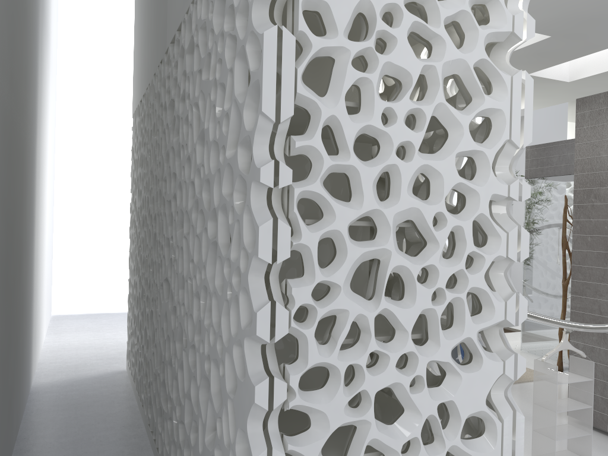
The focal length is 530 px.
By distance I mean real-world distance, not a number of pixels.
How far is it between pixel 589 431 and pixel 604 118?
2.49m

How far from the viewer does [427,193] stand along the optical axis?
7.40 ft

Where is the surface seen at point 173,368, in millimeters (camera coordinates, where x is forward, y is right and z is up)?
(3384, -841, -902)

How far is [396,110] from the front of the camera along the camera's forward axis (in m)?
2.05

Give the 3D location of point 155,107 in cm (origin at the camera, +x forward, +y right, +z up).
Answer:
(447, -126, 103)

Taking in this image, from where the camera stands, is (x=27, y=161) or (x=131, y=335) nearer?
(x=27, y=161)

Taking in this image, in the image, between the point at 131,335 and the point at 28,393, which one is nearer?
the point at 28,393

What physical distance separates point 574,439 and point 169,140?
369 cm

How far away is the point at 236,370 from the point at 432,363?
1.32 m

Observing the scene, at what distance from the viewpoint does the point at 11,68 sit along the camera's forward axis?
3526 mm

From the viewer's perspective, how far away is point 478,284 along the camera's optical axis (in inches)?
87.5

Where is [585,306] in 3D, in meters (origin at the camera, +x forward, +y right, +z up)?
(4.51, 2.42, -0.67)

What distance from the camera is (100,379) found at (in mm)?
6031

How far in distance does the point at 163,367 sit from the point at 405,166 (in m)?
2.60

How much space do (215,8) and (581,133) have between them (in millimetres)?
3515

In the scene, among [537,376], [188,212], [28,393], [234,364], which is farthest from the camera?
[28,393]

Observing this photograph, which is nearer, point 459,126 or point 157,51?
point 459,126

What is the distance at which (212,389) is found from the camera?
2.43 metres

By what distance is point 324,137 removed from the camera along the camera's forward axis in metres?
2.90

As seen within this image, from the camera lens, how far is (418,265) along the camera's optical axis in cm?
210

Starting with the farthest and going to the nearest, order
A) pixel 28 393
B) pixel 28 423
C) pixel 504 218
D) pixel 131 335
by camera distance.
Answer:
pixel 131 335, pixel 28 393, pixel 28 423, pixel 504 218

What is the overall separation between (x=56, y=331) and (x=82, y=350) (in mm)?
1530

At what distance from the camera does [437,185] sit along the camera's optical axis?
216 centimetres
